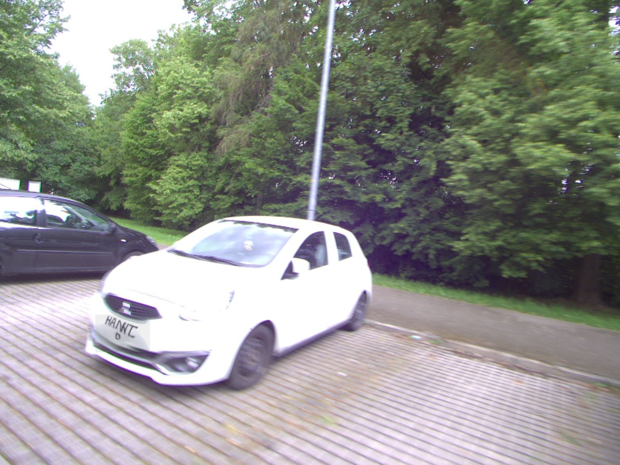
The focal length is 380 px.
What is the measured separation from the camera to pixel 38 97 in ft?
42.6

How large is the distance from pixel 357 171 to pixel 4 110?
10.6m

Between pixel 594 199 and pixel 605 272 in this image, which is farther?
pixel 605 272

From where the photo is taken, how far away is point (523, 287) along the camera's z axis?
12.5 metres

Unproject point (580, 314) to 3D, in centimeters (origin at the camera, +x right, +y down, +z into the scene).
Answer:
(607, 178, 829)

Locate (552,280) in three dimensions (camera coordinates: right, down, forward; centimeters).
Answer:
(752, 143, 1151)

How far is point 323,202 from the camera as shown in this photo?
473 inches

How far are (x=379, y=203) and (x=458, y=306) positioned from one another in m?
4.74

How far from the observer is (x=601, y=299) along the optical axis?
34.2ft

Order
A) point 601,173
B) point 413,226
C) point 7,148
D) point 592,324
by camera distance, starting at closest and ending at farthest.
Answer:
point 592,324
point 601,173
point 413,226
point 7,148

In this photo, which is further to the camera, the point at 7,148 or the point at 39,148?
the point at 39,148

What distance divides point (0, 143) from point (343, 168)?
34205 millimetres

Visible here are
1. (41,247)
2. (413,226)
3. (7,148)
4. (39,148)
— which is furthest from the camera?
(39,148)

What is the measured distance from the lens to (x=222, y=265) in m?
3.58

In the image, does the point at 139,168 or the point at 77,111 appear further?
the point at 139,168

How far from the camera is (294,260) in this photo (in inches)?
161

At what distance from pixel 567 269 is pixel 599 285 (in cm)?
100

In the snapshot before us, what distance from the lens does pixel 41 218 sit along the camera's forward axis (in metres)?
6.32

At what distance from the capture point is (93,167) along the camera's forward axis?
135ft

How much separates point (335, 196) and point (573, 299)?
24.7 ft

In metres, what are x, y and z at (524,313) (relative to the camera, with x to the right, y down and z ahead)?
(4.55, 1.65, 7.87)

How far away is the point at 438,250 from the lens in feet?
37.1

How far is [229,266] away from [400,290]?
6143 mm
